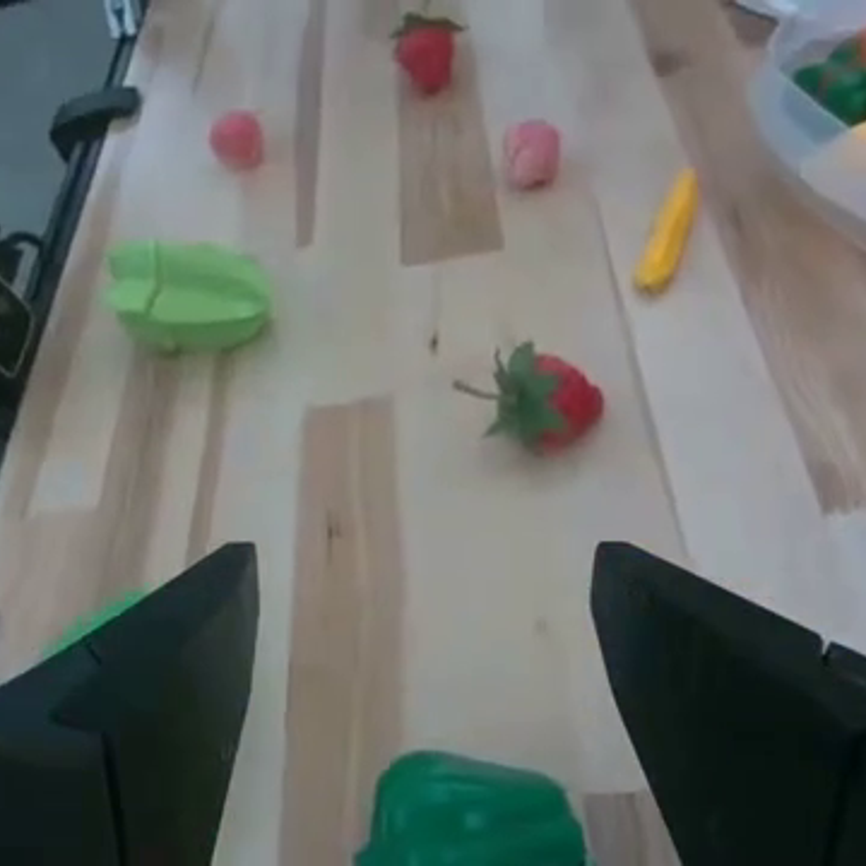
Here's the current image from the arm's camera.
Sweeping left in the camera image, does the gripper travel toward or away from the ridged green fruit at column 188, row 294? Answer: Toward
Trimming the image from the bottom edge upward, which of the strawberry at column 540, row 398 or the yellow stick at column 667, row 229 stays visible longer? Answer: The yellow stick
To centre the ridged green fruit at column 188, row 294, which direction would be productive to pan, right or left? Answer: Left
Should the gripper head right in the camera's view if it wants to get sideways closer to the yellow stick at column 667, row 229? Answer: Yes
